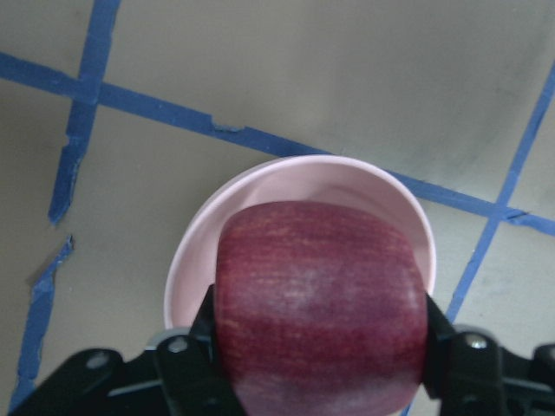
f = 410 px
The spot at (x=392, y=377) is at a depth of 4.5 inches.
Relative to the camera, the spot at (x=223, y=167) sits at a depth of 7.9 inches.
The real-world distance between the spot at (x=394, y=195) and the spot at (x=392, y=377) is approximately 3.3 inches.
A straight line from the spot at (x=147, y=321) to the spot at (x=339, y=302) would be 5.5 inches long.
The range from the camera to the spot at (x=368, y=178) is 6.9 inches.
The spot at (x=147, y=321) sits 8.4 inches from the camera.
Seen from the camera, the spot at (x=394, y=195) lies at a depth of 7.0 inches.
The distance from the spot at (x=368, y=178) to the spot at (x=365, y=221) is 2.1 inches.
